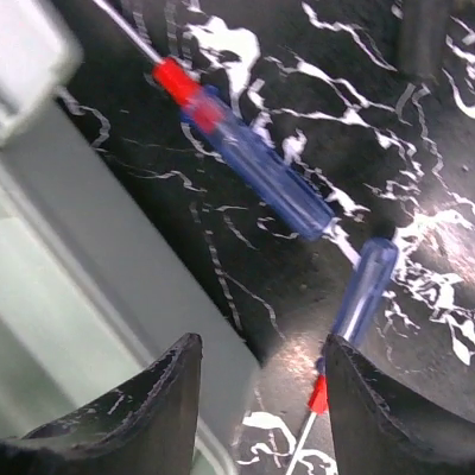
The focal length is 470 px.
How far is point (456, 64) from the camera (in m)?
0.221
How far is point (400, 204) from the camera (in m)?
0.244
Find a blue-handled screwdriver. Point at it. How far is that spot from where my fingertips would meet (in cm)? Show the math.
Where the fingertips would meet: pixel (265, 350), depth ≈ 14.9 cm
Blue-handled screwdriver: pixel (298, 204), depth ≈ 24.2 cm
Ahead = object depth - fingertip depth = 24.2 - 14.9 = 9.3 cm
Right of the fingertips ≈ 1.6 cm
Down from the fingertips ≈ -6.4 cm
Distance = √(ahead² + right² + down²) = √(9.3² + 1.6² + (-6.4)²) = 11.4 cm
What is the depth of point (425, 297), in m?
0.254
